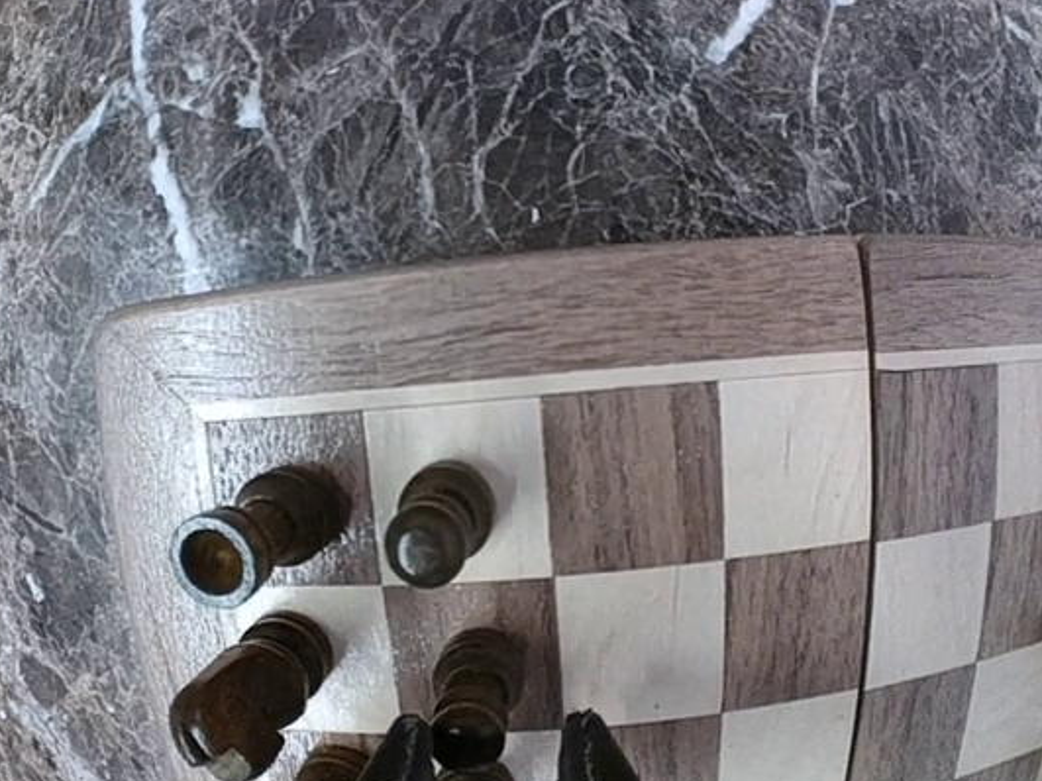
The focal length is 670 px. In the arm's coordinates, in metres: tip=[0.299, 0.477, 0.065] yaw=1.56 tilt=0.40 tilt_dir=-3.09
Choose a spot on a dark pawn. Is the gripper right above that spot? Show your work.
Dark pawn: at (440, 526)
Going straight down, the gripper lands at: (496, 743)
Offset right in the image ≈ -0.006 m
Offset up in the image ≈ 0.037 m
Image right, in the arm's axes = (cos(yaw), sin(yaw)) = (cos(1.56), sin(1.56)) = (0.011, 1.000)
Image up, in the arm's axes = (-sin(yaw), cos(yaw)) = (-1.000, 0.011)
Move = offset right × image right + offset up × image up = -0.006 × (0.011, 1.000) + 0.037 × (-1.000, 0.011) = (-0.037, -0.006) m
Target = tip + move = (0.299, 0.477) + (-0.037, -0.006) = (0.262, 0.471) m
Length of the move = √((-0.037)² + (-0.006)²) = 0.037 m
Lined up (within 0.02 m)? 0.037 ≥ 0.02, so no
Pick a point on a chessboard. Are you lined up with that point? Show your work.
Chessboard: at (815, 483)
Going straight down, the gripper lands at: (496, 743)
Offset right in the image ≈ 0.056 m
Offset up in the image ≈ 0.037 m
Image right, in the arm's axes = (cos(yaw), sin(yaw)) = (cos(1.56), sin(1.56)) = (0.011, 1.000)
Image up, in the arm's axes = (-sin(yaw), cos(yaw)) = (-1.000, 0.011)
Move = offset right × image right + offset up × image up = 0.056 × (0.011, 1.000) + 0.037 × (-1.000, 0.011) = (-0.036, 0.056) m
Target = tip + move = (0.299, 0.477) + (-0.036, 0.056) = (0.263, 0.533) m
Length of the move = √((-0.036)² + 0.056²) = 0.067 m
Lined up (within 0.02 m)? 0.067 ≥ 0.02, so no
